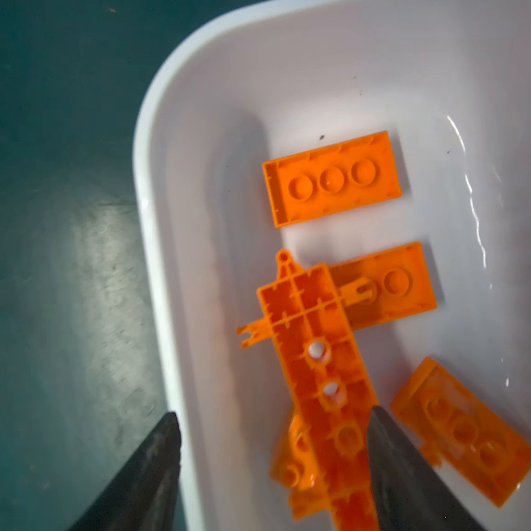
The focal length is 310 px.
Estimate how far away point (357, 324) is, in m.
0.152
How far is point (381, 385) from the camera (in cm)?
16.5
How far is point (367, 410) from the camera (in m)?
0.127
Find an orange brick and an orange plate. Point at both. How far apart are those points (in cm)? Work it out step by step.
Orange brick: at (340, 176), depth ≈ 15.6 cm
Orange plate: at (396, 269), depth ≈ 15.2 cm
Offset in the image plane ≈ 5.0 cm
Depth offset = 15.6 - 15.2 = 0.4 cm
Distance = √(offset in the image plane² + depth offset²) = √(5.0² + 0.4²) = 5.0 cm
